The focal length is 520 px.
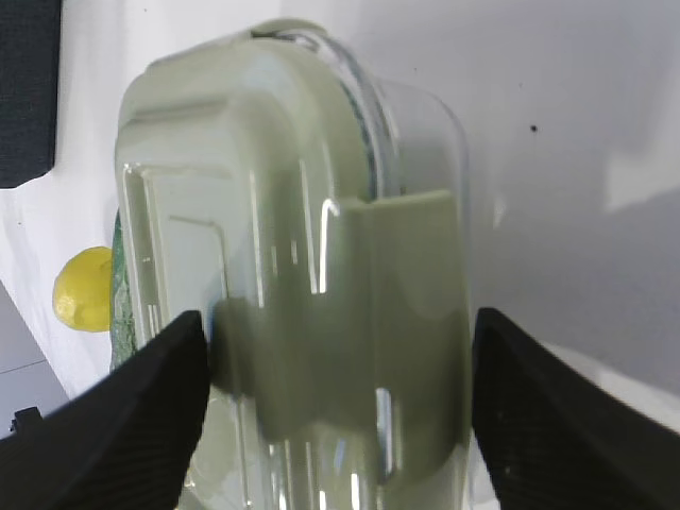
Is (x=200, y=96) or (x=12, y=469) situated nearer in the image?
(x=12, y=469)

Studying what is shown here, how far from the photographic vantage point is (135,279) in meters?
0.146

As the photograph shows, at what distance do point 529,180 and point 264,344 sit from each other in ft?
0.232

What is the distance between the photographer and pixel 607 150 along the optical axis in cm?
10.7

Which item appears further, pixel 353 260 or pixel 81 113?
pixel 81 113

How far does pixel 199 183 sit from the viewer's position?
0.111 metres

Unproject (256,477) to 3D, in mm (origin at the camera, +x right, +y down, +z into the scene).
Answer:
(-18, 52, 112)

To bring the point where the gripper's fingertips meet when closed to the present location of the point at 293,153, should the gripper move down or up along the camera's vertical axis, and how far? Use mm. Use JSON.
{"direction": "up", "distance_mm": 40}

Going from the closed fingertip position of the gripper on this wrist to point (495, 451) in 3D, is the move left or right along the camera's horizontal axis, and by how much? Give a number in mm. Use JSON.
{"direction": "right", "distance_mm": 32}

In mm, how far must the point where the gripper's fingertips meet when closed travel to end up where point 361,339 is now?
31

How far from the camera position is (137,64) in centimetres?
29.2

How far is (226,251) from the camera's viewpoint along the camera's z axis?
106mm

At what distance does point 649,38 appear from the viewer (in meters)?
0.098

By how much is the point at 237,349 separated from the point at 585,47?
94 mm

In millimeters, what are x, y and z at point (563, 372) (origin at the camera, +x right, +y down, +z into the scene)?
(38, 23, 90)

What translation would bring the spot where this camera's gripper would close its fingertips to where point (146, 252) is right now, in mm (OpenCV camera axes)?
(-52, -21, 19)

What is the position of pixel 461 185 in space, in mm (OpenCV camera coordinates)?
(31, -13, 137)

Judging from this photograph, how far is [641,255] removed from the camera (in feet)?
0.341

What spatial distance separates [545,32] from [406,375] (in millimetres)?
78

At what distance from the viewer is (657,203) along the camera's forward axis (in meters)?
0.101

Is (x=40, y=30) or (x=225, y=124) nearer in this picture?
(x=225, y=124)

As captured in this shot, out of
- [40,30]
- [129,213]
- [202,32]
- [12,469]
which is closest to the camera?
[12,469]

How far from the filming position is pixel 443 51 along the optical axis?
0.134 metres

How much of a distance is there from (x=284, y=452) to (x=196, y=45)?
195mm

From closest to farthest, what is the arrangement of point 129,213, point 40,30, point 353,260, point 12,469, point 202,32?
point 12,469
point 353,260
point 129,213
point 202,32
point 40,30

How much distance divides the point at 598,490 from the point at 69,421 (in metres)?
0.072

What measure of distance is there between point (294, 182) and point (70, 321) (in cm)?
29.9
